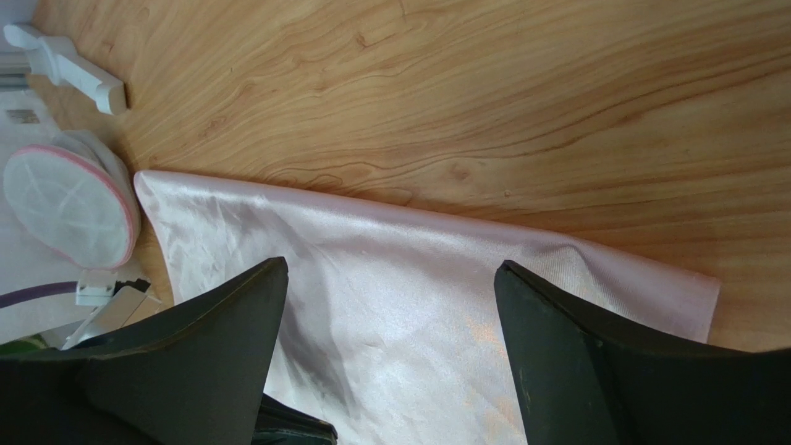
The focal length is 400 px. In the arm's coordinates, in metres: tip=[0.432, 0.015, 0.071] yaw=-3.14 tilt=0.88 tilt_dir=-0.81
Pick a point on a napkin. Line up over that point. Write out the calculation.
Napkin: pixel (418, 316)
Where the gripper would land: (461, 232)
Offset right in the image ≈ -0.029 m
Offset up in the image ≈ -0.057 m
Image right, in the arm's axes = (cos(yaw), sin(yaw)) = (cos(-3.14), sin(-3.14)) = (-1.000, -0.002)
Image up, in the arm's axes = (-sin(yaw), cos(yaw)) = (0.002, -1.000)
Move = offset right × image right + offset up × image up = -0.029 × (-1.000, -0.002) + (-0.057) × (0.002, -1.000) = (0.029, 0.057) m
New position = tip + move = (0.432, 0.015) + (0.029, 0.057) = (0.461, 0.072) m
Distance to move = √(0.029² + 0.057²) = 0.064 m
Lined up to begin with (within 0.02 m)? 0.064 ≥ 0.02, so no
